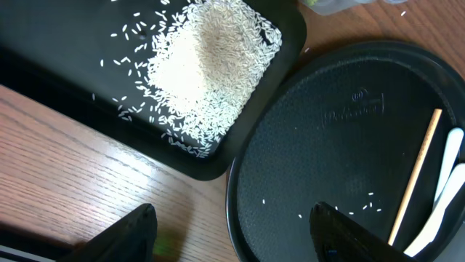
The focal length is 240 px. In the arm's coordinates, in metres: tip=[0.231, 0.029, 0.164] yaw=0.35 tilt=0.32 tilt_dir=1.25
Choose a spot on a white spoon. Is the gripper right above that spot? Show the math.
White spoon: pixel (425, 237)
Going straight down, the gripper lands at: (201, 130)
Error right in the picture: about 0.328 m
Error up in the picture: about -0.173 m
Picture right, in the arm's axes = (cos(yaw), sin(yaw)) = (cos(0.35), sin(0.35)) = (0.939, 0.343)
Picture up, in the arm's axes = (-sin(yaw), cos(yaw)) = (-0.343, 0.939)
Move = error right * picture right + error up * picture up = 0.328 * (0.939, 0.343) + (-0.173) * (-0.343, 0.939) = (0.367, -0.050) m
New position = tip + move = (0.231, 0.029) + (0.367, -0.050) = (0.598, -0.021) m
Distance to move = sqrt(0.367^2 + (-0.050)^2) = 0.370 m
Lined up (within 0.02 m)? 0.370 >= 0.02, so no
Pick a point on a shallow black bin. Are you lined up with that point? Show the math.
Shallow black bin: pixel (330, 153)
Going straight down, the gripper lands at: (201, 130)
Error right in the picture: about 0.160 m
Error up in the picture: about -0.035 m
Picture right, in the arm's axes = (cos(yaw), sin(yaw)) = (cos(0.35), sin(0.35)) = (0.939, 0.343)
Picture up, in the arm's axes = (-sin(yaw), cos(yaw)) = (-0.343, 0.939)
Move = error right * picture right + error up * picture up = 0.160 * (0.939, 0.343) + (-0.035) * (-0.343, 0.939) = (0.162, 0.022) m
New position = tip + move = (0.231, 0.029) + (0.162, 0.022) = (0.393, 0.051) m
Distance to move = sqrt(0.162^2 + 0.022^2) = 0.163 m
Lined up (within 0.02 m)? 0.163 >= 0.02, so no
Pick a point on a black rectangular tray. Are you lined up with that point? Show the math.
Black rectangular tray: pixel (55, 41)
Going straight down, the gripper lands at: (201, 130)
Error right in the picture: about -0.134 m
Error up in the picture: about 0.090 m
Picture right, in the arm's axes = (cos(yaw), sin(yaw)) = (cos(0.35), sin(0.35)) = (0.939, 0.343)
Picture up, in the arm's axes = (-sin(yaw), cos(yaw)) = (-0.343, 0.939)
Move = error right * picture right + error up * picture up = -0.134 * (0.939, 0.343) + 0.090 * (-0.343, 0.939) = (-0.157, 0.039) m
New position = tip + move = (0.231, 0.029) + (-0.157, 0.039) = (0.074, 0.068) m
Distance to move = sqrt((-0.157)^2 + 0.039^2) = 0.162 m
Lined up (within 0.02 m)? 0.162 >= 0.02, so no
